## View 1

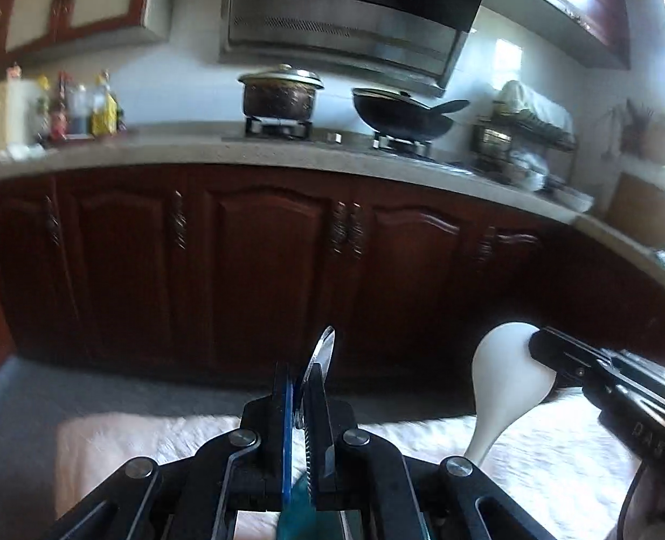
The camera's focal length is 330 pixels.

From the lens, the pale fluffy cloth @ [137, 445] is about 25.6 cm away.
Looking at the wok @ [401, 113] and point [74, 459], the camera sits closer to point [74, 459].
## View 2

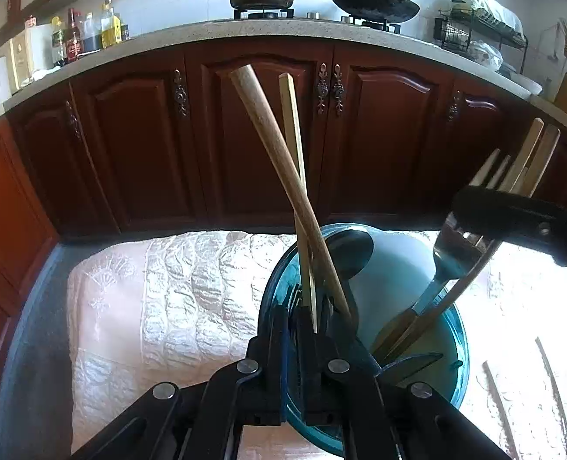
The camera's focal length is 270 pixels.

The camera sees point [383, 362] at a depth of 15.5 cm.
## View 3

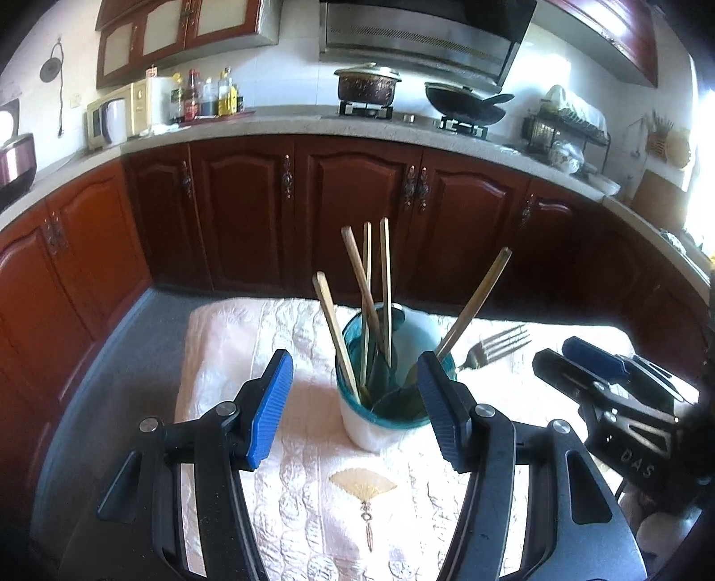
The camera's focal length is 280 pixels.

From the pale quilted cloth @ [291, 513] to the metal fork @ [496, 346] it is 26.5 cm.
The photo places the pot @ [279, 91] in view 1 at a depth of 81.4 cm.
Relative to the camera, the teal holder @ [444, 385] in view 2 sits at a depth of 11.3 cm.
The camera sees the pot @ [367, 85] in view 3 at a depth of 76.3 cm.
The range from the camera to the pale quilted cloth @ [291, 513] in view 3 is 21.5 cm.
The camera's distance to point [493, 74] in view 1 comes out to 116.9 cm.
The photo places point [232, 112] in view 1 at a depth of 115.8 cm.
